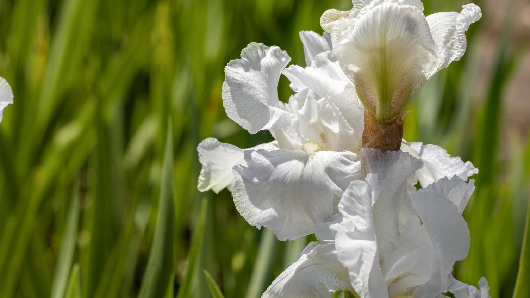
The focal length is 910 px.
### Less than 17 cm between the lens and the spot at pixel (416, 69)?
No.

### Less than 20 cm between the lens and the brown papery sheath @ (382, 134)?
No.

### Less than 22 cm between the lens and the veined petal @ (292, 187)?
No.

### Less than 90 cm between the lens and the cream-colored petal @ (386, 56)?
Yes.

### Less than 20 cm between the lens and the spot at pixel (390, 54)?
No.

